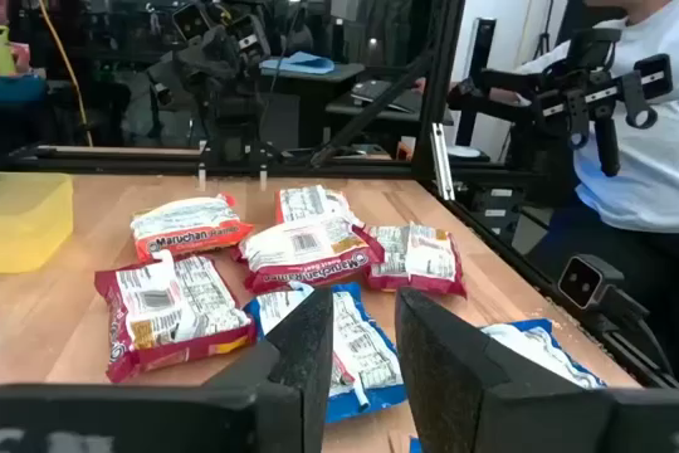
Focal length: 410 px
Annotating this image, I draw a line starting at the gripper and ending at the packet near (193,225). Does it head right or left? Left
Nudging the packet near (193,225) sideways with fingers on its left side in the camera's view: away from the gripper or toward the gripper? Toward the gripper
